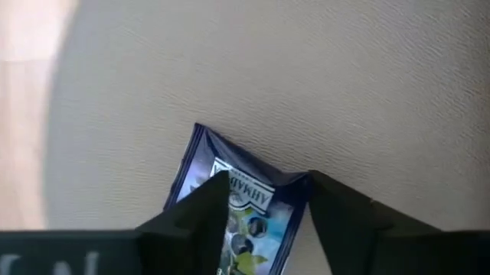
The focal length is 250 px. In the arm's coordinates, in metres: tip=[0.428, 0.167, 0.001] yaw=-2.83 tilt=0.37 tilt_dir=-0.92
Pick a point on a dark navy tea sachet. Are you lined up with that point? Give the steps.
Dark navy tea sachet: at (244, 200)
Going straight down, the gripper lands at: (269, 182)
Offset right in the picture ~ -0.009 m
Offset up in the picture ~ -0.004 m
Picture right, in the arm's axes = (cos(yaw), sin(yaw)) = (cos(-2.83), sin(-2.83)) = (-0.952, -0.307)
Picture up, in the arm's axes = (-sin(yaw), cos(yaw)) = (0.307, -0.952)
Move = offset right * picture right + offset up * picture up = -0.009 * (-0.952, -0.307) + (-0.004) * (0.307, -0.952) = (0.007, 0.007) m
Target = tip + move = (0.428, 0.167) + (0.007, 0.007) = (0.435, 0.174) m
Distance to move = sqrt(0.007**2 + 0.007**2) = 0.010 m
Lined up (within 0.02 m)? 0.010 < 0.02, so yes
